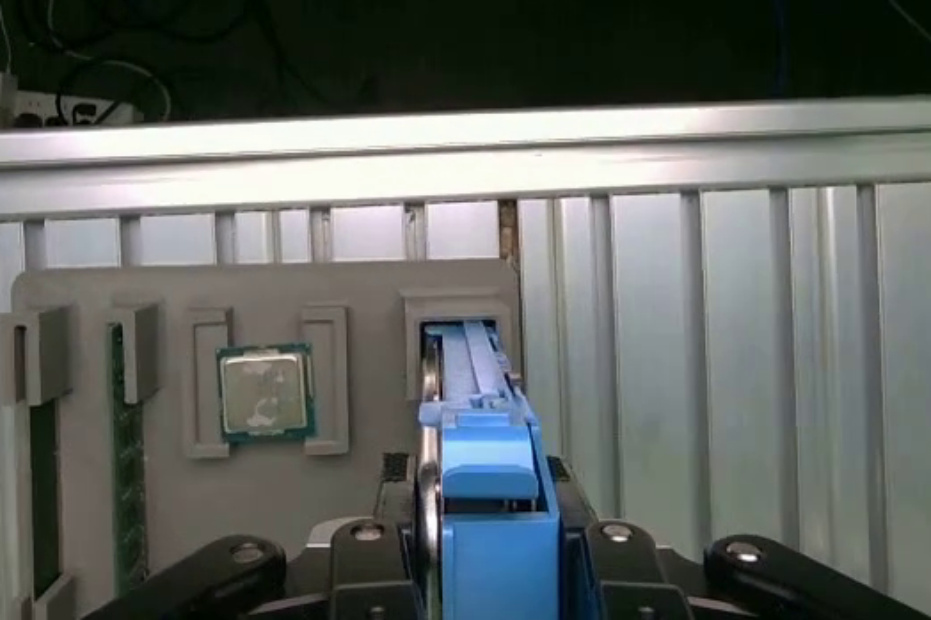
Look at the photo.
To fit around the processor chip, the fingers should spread 3.5 centimetres.
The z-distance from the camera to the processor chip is 27.5 centimetres.
